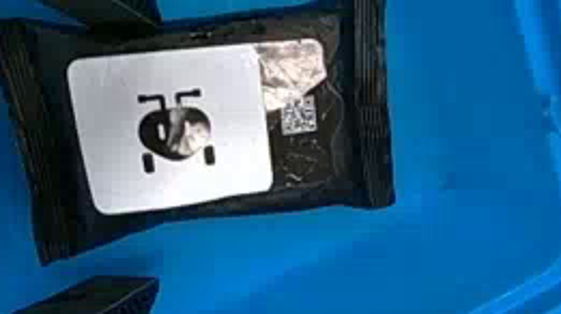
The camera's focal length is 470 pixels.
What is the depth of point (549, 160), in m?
0.161
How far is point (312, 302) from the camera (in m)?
0.201
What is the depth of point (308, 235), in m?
0.219
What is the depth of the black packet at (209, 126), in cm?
17.8
